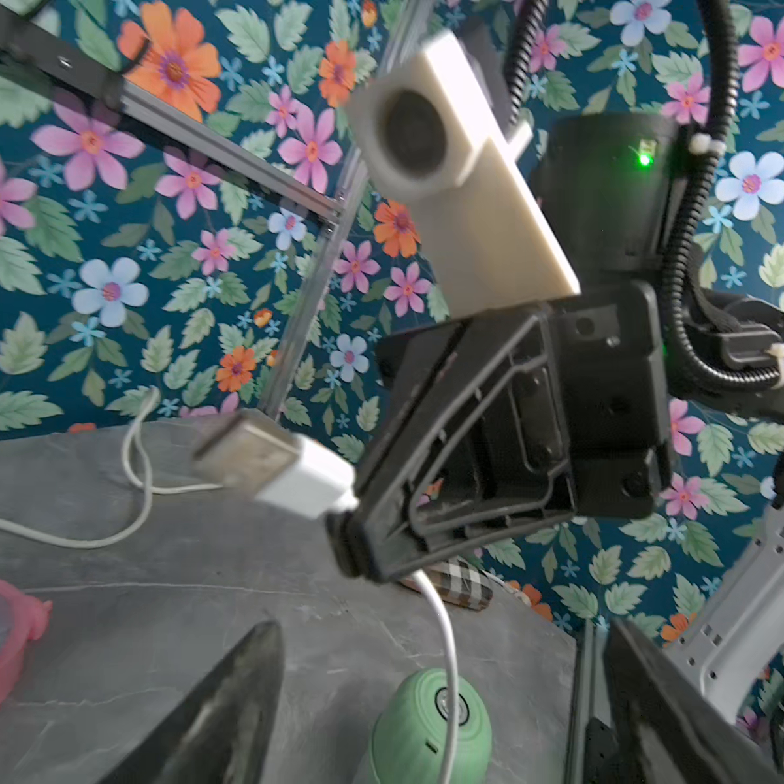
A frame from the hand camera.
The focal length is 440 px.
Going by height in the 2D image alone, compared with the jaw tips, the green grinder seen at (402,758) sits lower.
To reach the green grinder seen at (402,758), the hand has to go left.
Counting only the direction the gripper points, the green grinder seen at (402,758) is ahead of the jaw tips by 9.9 cm.
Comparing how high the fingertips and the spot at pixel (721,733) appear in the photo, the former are higher.
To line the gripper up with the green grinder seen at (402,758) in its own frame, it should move 3.4 cm to the left and 25.4 cm down.
